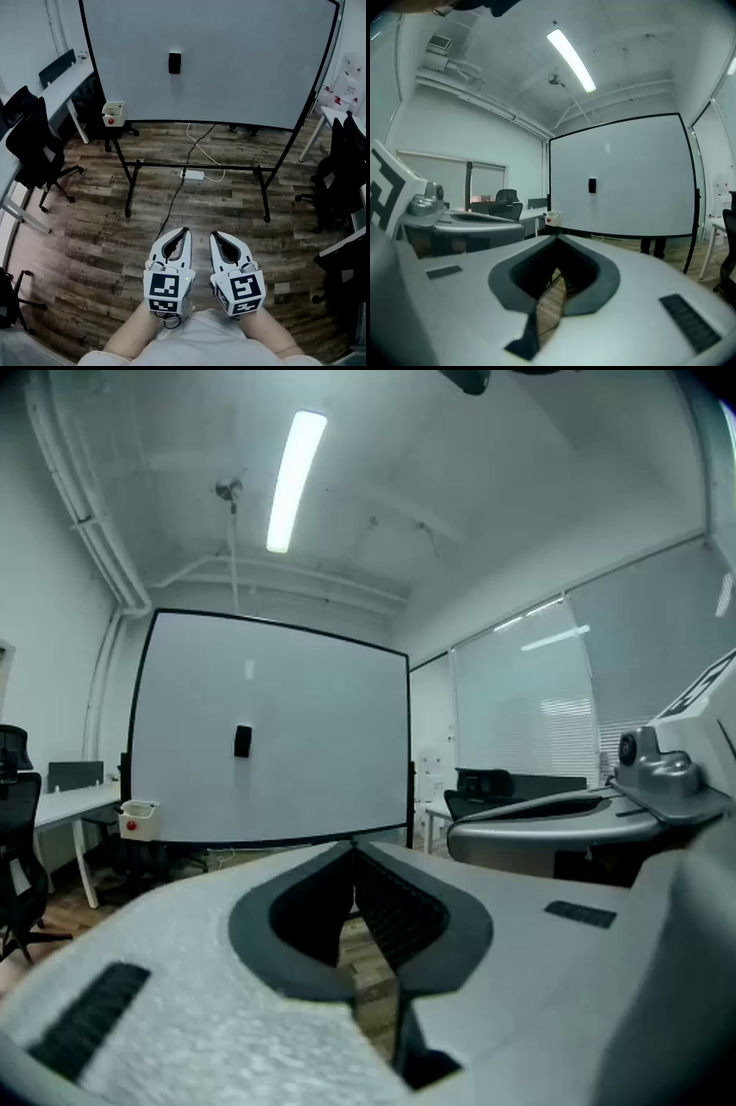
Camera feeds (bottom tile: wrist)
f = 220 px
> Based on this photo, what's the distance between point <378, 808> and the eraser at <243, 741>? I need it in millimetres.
~643 millimetres
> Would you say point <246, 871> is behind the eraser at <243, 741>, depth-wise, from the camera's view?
nope
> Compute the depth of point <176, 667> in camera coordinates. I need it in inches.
~23.4 inches
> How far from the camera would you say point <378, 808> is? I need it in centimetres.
~97.0 centimetres
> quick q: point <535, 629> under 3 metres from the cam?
yep
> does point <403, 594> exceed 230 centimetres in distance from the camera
yep
